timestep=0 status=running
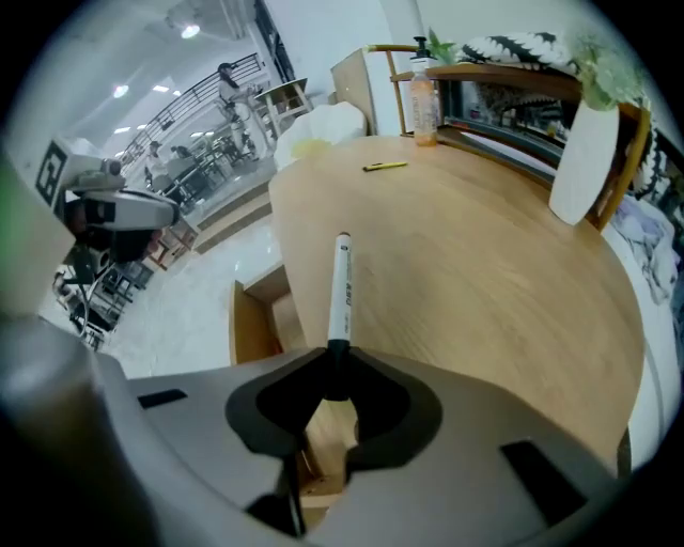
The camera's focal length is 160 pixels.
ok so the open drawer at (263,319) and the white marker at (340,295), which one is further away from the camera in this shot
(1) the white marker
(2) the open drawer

(2) the open drawer

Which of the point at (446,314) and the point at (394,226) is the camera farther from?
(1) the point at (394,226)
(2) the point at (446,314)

(1) the point at (394,226)

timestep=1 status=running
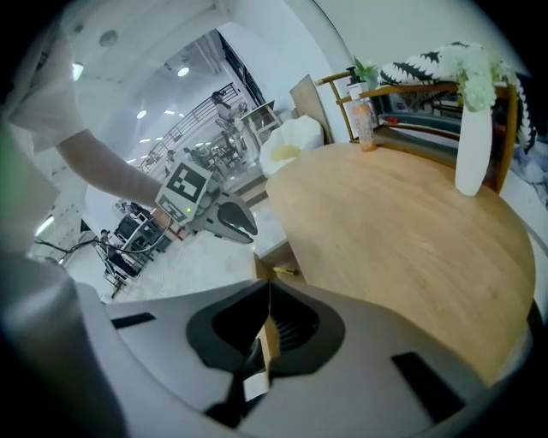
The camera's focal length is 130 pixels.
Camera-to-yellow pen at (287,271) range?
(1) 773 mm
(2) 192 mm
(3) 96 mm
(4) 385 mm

(4) 385 mm

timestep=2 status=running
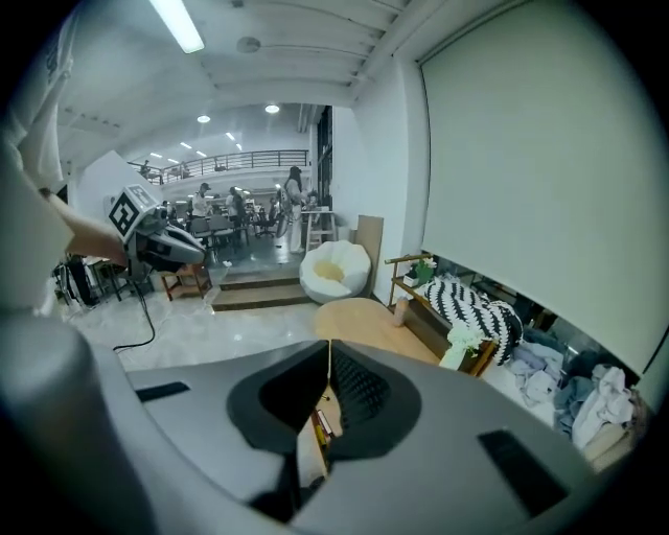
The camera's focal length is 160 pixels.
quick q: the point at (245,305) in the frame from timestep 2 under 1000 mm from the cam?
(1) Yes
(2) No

(2) No

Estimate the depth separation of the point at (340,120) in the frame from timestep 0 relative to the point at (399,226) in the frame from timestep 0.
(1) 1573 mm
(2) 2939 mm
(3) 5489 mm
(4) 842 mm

(4) 842 mm

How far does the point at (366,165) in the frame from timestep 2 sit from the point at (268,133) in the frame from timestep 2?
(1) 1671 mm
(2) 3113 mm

(2) 3113 mm

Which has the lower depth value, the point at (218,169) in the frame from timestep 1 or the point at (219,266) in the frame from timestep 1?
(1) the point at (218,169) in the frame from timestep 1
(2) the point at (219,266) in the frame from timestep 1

(2) the point at (219,266) in the frame from timestep 1

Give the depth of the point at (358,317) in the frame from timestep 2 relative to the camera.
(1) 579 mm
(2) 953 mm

(2) 953 mm

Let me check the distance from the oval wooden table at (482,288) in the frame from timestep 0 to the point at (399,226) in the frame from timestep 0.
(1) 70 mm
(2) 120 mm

(2) 120 mm

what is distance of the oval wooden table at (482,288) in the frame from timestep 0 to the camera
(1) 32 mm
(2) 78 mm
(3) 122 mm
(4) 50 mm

(3) 122 mm

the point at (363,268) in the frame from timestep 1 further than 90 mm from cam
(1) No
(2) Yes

(2) Yes

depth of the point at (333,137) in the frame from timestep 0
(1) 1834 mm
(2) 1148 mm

(2) 1148 mm

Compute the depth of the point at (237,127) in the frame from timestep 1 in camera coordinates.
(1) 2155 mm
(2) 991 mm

(1) 2155 mm

